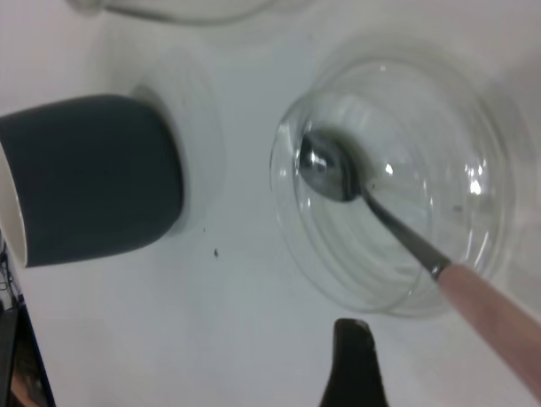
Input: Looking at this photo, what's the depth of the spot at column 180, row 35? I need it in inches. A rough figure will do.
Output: 11
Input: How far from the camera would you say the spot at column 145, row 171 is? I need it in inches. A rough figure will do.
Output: 12
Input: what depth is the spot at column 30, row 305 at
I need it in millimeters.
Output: 853
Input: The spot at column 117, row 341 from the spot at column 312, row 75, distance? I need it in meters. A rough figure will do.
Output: 0.38
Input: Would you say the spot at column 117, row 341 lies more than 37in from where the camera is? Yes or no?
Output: no
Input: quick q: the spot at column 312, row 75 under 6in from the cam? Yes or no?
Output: no
